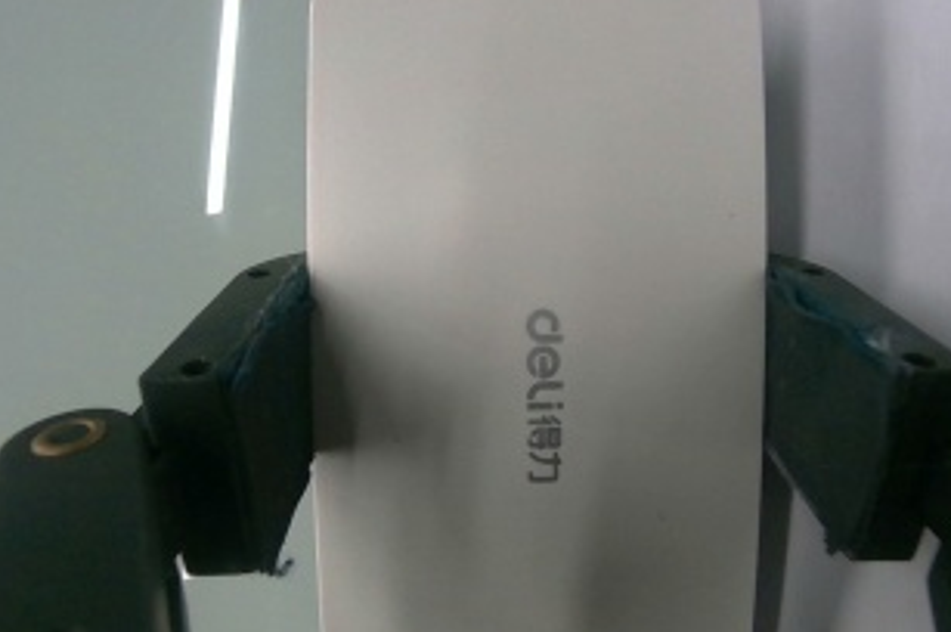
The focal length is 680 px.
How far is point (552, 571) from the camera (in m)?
0.096
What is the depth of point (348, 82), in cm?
9.6
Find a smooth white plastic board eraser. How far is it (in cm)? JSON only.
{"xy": [537, 106], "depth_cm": 9.4}
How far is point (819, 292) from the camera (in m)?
0.087
